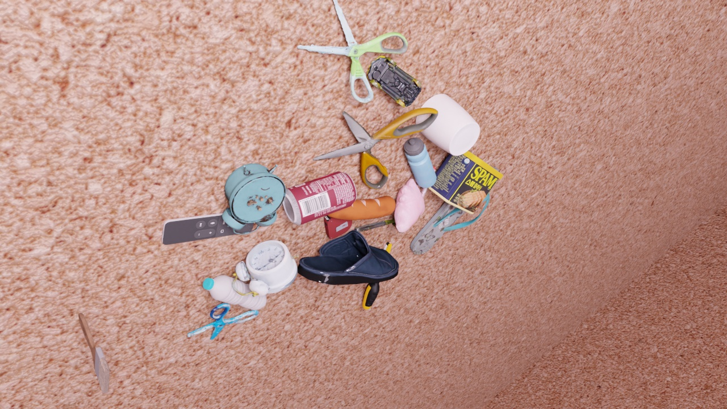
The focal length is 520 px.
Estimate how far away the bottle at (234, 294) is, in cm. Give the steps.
Opposite edges: (202, 285), (266, 297)
Real size across the view ≈ 11.5 cm
Size in the image = √((266 − 202)² + (297 − 285)²) = 65 px
Distance = focal length × real size ÷ size in the image = 520 × 11.5 ÷ 65 = 92.0 cm
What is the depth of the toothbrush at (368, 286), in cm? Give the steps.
Opposite edges: (388, 242), (364, 309)
Real size across the view ≈ 16.1 cm
Size in the image = √((388 − 364)² + (309 − 242)²) = 71 px
Distance = focal length × real size ÷ size in the image = 520 × 16.1 ÷ 71 = 117.9 cm
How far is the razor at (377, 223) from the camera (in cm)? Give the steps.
Opposite edges: (356, 230), (394, 220)
Real size across the view ≈ 8.0 cm
Size in the image = √((394 − 356)² + (230 − 220)²) = 39 px
Distance = focal length × real size ÷ size in the image = 520 × 8.0 ÷ 39 = 106.7 cm
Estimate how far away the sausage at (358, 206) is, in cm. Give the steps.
Opposite edges: (328, 214), (395, 206)
Real size across the view ≈ 12.6 cm
Size in the image = √((395 − 328)² + (214 − 206)²) = 67 px
Distance = focal length × real size ÷ size in the image = 520 × 12.6 ÷ 67 = 97.8 cm
